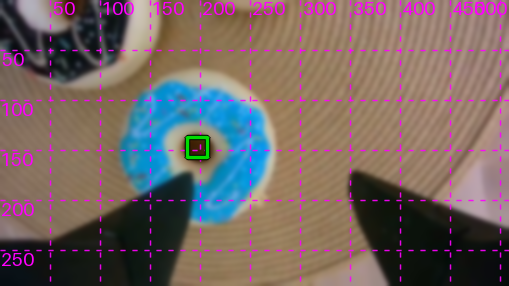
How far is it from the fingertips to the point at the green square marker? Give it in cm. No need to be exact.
About 6cm.
